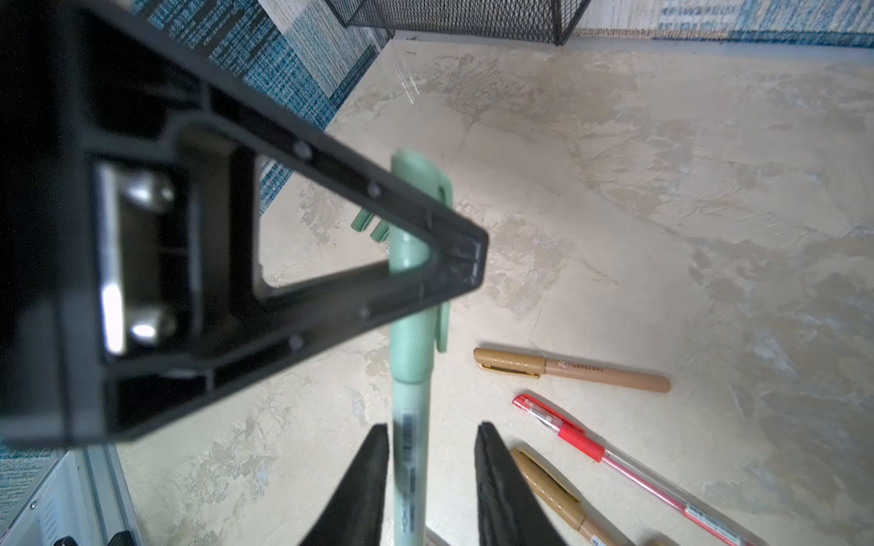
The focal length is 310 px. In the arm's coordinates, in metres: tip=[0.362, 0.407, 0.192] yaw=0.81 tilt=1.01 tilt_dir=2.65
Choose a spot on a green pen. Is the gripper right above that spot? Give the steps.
Green pen: pixel (410, 454)
Where the gripper would land: (428, 444)
Offset right in the picture ≈ -0.004 m
Offset up in the picture ≈ -0.003 m
Picture right, in the arm's axes = (cos(yaw), sin(yaw)) = (cos(0.81), sin(0.81)) = (0.689, 0.724)
Picture up, in the arm's axes = (-sin(yaw), cos(yaw)) = (-0.724, 0.689)
Move = offset right × picture right + offset up × picture up = -0.004 × (0.689, 0.724) + (-0.003) × (-0.724, 0.689) = (-0.001, -0.005) m
Target = tip + move = (0.362, 0.407) + (-0.001, -0.005) = (0.361, 0.402) m
Length of the move = √((-0.001)² + (-0.005)²) = 0.005 m
Lined up (within 0.02 m)? 0.005 < 0.02, so yes
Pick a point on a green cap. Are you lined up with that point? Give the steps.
Green cap: pixel (412, 331)
Where the gripper would land: (428, 444)
Offset right in the picture ≈ 0.006 m, after correcting for the viewing angle (in raw pixels, the point is left of the landing spot)
Offset up in the picture ≈ 0.025 m
Picture right, in the arm's axes = (cos(yaw), sin(yaw)) = (cos(0.81), sin(0.81)) = (0.689, 0.724)
Picture up, in the arm's axes = (-sin(yaw), cos(yaw)) = (-0.724, 0.689)
Move = offset right × picture right + offset up × picture up = 0.006 × (0.689, 0.724) + 0.025 × (-0.724, 0.689) = (-0.014, 0.022) m
Target = tip + move = (0.362, 0.407) + (-0.014, 0.022) = (0.348, 0.429) m
Length of the move = √((-0.014)² + 0.022²) = 0.026 m
Lined up (within 0.02 m)? 0.026 ≥ 0.02, so no
